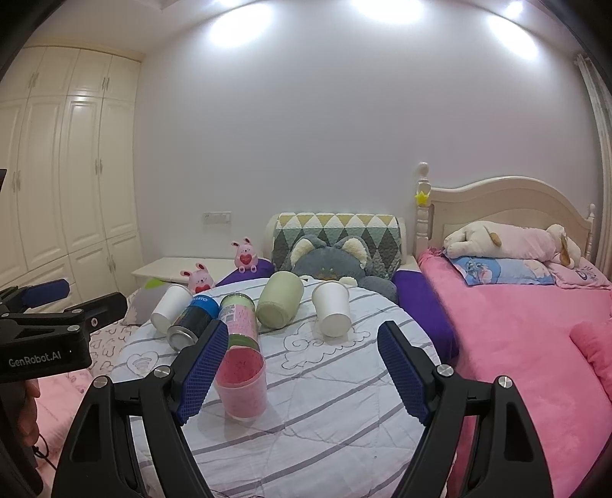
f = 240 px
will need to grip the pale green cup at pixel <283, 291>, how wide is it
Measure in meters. 0.073 meters.
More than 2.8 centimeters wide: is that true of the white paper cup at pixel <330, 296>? Yes.
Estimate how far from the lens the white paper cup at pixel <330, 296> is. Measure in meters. 0.403 meters.
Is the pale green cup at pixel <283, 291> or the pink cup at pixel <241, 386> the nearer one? The pink cup.
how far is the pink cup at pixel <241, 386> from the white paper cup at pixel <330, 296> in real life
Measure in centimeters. 23.2 centimeters.
